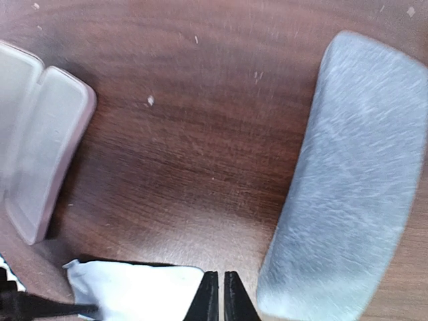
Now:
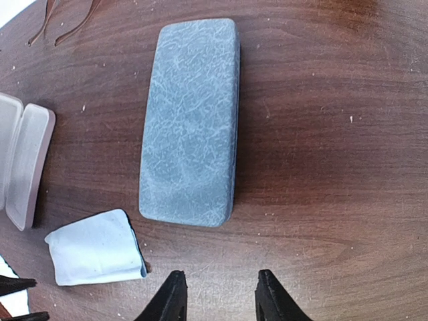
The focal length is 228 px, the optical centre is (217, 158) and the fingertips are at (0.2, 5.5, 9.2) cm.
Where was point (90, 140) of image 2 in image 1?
[159, 159]
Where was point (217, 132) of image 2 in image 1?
[389, 233]
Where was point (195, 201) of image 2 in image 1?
[336, 304]
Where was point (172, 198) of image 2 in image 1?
[312, 300]
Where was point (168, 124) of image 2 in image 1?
[338, 207]
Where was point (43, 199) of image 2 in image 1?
[64, 212]
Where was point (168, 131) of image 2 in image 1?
[336, 218]
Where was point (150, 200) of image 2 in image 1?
[280, 298]
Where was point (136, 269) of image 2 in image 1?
out of view
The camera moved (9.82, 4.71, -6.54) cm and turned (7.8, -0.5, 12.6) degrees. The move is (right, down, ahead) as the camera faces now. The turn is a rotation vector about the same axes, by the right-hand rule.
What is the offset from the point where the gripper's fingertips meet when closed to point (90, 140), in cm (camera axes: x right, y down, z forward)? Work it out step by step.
Same point in image 1: (159, 159)
Lens distortion: too large to triangulate
Estimated depth ≈ 21.2 cm
Right of the camera ≈ -13.2 cm
Down from the camera ≈ -1.9 cm
Offset = (right, down, depth) - fingertips = (-13.2, -1.9, 21.2) - (0.2, 5.5, 9.2) = (-13.4, -7.4, 12.0) cm
Would closing now pinch that exact spot? no
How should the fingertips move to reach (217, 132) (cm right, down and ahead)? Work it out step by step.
Same point in image 1: (389, 233)
Lens distortion: too large to triangulate
Estimated depth ≈ 15.0 cm
Right of the camera = (x - centre x) × depth / focal length = (217 - 217) × 15.0 / 228 = 0.0 cm
Down from the camera = (y - centre y) × depth / focal length = (132 - 158) × 15.0 / 228 = -1.7 cm
Offset = (right, down, depth) - fingertips = (0.0, -1.7, 15.0) - (0.2, 5.5, 9.2) = (-0.2, -7.2, 5.8) cm
Would closing now pinch that exact spot? no
